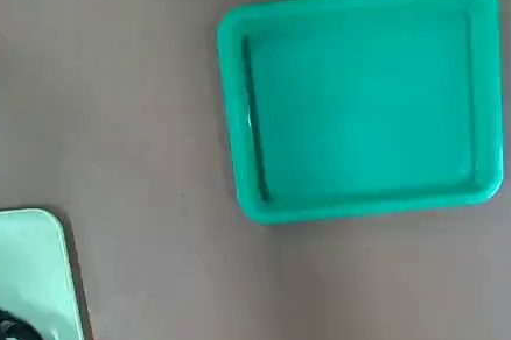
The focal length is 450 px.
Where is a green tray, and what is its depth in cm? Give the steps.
Location: (358, 98)
Opposite edges: (226, 115), (502, 88)
Apparent size = √((502 - 226)² + (115 - 88)²) = 277 px
True size ≈ 33.7 cm
Depth = focal length × true size / apparent size = 450 × 33.7 / 277 = 54.7 cm
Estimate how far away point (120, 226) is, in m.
0.620
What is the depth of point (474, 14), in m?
0.534
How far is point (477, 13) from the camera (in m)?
0.529
